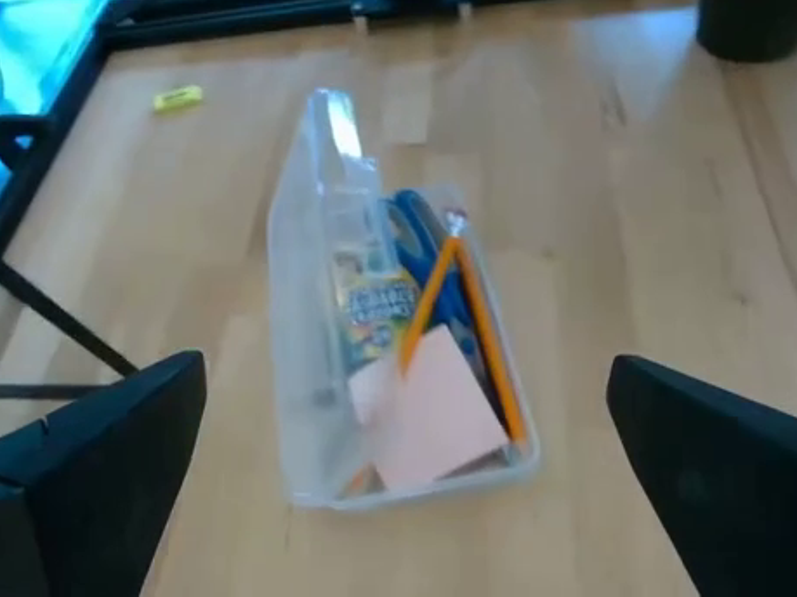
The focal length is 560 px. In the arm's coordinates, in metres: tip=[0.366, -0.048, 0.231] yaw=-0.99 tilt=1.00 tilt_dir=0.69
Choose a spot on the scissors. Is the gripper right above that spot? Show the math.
Scissors: at (421, 233)
Where the gripper would land: (451, 588)
Gap right in the picture ~ 0.002 m
Gap up in the picture ~ 0.211 m
Picture right, in the arm's axes = (cos(yaw), sin(yaw)) = (cos(-0.99), sin(-0.99)) = (0.549, -0.836)
Picture up, in the arm's axes = (-sin(yaw), cos(yaw)) = (0.836, 0.549)
Move = gap right * picture right + gap up * picture up = 0.002 * (0.549, -0.836) + 0.211 * (0.836, 0.549) = (0.177, 0.114) m
New position = tip + move = (0.366, -0.048) + (0.177, 0.114) = (0.543, 0.066) m
Length of the move = sqrt(0.177**2 + 0.114**2) = 0.211 m
Lined up (within 0.02 m)? 0.211 >= 0.02, so no
